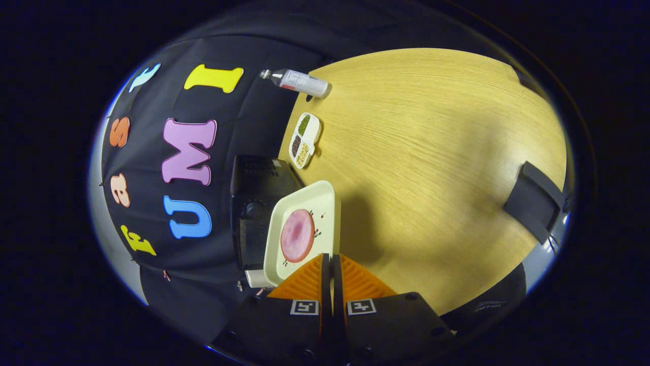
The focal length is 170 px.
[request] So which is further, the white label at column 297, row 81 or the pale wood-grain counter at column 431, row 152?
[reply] white label
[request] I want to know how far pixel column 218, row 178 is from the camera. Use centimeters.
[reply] 70.8
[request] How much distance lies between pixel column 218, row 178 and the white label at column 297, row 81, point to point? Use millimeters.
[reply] 668
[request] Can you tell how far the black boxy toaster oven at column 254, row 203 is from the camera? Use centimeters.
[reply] 30.2
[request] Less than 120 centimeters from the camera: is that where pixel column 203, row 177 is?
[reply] yes
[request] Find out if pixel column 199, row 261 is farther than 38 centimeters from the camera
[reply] yes
